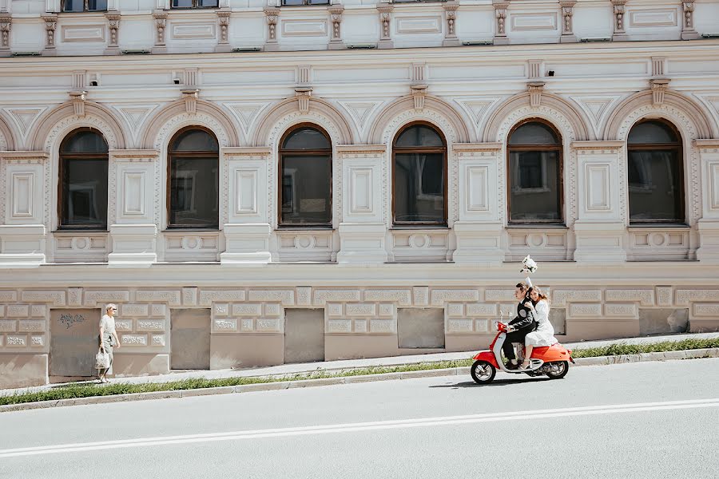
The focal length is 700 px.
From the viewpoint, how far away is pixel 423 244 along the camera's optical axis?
53.6 feet

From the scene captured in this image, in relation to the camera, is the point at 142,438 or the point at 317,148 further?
the point at 317,148

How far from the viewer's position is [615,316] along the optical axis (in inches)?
621

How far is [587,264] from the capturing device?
1579 cm

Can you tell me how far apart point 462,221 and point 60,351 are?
9999 mm

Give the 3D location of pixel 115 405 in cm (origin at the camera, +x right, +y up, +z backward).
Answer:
(-425, -290, -1221)

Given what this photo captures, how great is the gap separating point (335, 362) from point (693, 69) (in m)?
10.6

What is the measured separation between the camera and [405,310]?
16.2 m

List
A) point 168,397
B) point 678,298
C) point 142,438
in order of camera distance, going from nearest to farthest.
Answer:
point 142,438 < point 168,397 < point 678,298

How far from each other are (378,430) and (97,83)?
12421 mm

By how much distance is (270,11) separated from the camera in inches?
658

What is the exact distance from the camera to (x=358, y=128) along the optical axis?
16.5m

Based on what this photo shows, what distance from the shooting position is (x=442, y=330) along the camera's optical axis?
16.1 meters

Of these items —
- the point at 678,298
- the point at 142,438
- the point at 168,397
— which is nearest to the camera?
the point at 142,438

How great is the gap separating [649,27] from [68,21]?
45.3 feet

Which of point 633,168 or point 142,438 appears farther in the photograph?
point 633,168

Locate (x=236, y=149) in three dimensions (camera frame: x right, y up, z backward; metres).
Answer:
(-2.90, 2.13, -16.59)

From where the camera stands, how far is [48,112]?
16984 mm

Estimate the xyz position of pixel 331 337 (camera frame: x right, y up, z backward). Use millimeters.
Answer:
(-654, -2258, -16188)

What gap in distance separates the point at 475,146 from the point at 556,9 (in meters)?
3.73

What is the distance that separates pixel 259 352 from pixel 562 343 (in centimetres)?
693

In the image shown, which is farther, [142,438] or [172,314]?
[172,314]

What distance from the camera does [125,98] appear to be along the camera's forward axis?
16.9 meters
